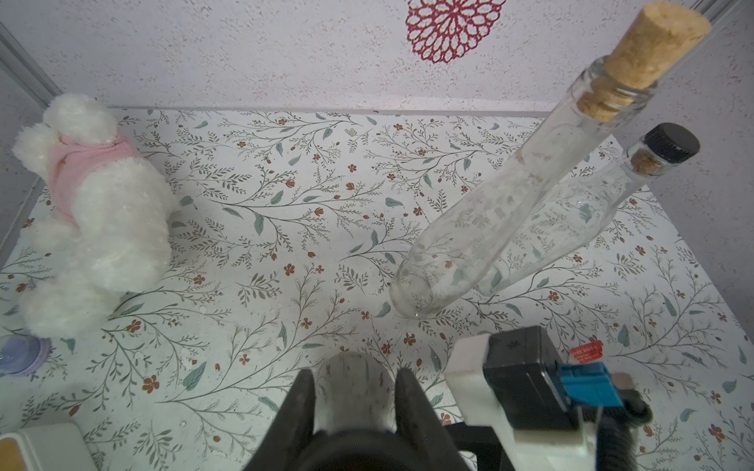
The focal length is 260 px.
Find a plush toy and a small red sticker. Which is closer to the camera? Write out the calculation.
Plush toy: at (111, 195), depth ≈ 30.5 cm
Small red sticker: at (587, 352), depth ≈ 37.8 cm
Depths: 30.5 < 37.8
Closer to the camera: plush toy
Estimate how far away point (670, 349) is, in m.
0.390
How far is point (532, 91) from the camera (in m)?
0.605
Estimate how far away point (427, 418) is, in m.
0.068
